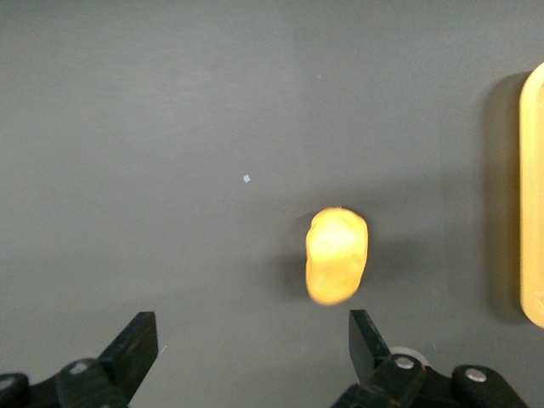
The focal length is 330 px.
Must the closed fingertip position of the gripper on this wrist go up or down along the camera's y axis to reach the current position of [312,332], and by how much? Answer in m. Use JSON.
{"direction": "down", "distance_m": 0.078}

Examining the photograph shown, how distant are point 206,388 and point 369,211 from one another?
0.280 m

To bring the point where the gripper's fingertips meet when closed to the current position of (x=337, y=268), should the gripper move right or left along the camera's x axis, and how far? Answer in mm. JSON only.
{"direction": "right", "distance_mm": 68}

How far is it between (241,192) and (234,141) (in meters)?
0.052

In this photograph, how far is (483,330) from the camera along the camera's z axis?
36.4cm

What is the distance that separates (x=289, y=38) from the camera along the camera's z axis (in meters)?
0.308

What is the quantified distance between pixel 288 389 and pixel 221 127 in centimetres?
30.8

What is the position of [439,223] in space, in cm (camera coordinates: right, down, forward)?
(17.1, 1.6, 34.0)

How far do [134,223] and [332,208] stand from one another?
20.9cm

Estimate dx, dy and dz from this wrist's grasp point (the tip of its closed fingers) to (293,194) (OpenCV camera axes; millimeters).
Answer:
(30, -76, 173)

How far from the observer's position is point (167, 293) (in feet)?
1.193

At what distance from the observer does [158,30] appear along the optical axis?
30.9 cm

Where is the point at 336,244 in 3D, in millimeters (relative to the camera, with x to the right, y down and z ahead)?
(55, 33, 296)

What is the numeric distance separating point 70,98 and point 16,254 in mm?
183

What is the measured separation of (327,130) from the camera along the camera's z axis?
324mm

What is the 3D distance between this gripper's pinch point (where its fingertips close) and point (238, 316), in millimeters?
214

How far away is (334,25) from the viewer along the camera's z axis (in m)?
0.304

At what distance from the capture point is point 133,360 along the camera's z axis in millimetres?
126

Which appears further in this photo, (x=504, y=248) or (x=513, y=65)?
(x=504, y=248)

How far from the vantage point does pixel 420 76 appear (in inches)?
12.25

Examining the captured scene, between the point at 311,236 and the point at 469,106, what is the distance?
0.198m

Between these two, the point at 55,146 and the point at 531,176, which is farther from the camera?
the point at 55,146

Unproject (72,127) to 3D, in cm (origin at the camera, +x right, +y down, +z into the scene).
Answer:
(-20.3, -8.1, 32.9)

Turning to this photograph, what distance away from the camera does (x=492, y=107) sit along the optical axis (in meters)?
0.315

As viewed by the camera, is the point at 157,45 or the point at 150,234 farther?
the point at 150,234
